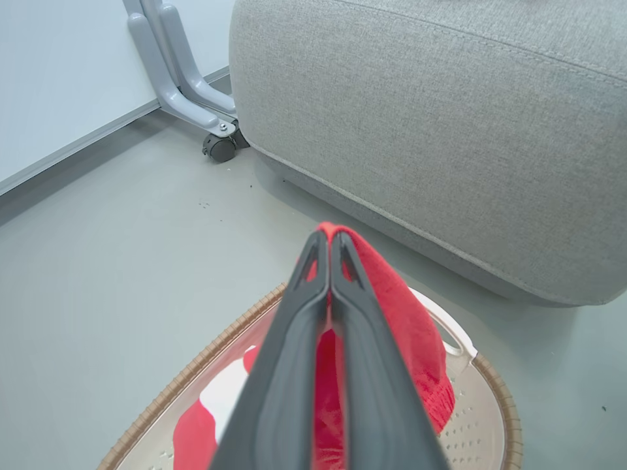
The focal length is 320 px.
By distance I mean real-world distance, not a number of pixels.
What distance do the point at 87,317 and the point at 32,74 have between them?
39.7 centimetres

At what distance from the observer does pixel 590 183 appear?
0.246 metres

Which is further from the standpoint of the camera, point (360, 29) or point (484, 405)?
point (360, 29)

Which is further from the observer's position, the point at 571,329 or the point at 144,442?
the point at 571,329

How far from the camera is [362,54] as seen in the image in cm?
30.7

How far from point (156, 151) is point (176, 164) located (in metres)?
0.073

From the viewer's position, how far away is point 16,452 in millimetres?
364

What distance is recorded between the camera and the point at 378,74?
0.304 metres

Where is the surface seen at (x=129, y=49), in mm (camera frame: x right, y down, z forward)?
(-347, -351, 587)

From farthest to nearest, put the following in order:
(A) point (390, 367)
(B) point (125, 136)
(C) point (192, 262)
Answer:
(B) point (125, 136)
(C) point (192, 262)
(A) point (390, 367)

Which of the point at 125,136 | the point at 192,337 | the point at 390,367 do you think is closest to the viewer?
the point at 390,367

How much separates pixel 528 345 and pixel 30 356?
674 millimetres

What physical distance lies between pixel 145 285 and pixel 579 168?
1.794ft

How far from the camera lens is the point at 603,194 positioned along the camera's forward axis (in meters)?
0.245

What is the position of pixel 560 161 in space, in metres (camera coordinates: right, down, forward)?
(0.200, -0.060, 0.250)

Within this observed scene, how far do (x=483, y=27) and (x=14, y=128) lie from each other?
2.224 feet

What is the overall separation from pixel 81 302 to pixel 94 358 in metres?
0.096

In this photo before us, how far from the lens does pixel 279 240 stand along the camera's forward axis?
1.771 feet

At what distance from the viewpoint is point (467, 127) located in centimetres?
27.9

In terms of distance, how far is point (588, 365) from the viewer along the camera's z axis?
40.3 cm

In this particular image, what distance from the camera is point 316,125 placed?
0.389 metres

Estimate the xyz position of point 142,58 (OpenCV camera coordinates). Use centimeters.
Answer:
(-33.5, -34.6, 61.1)

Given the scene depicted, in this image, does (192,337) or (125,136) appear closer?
(192,337)
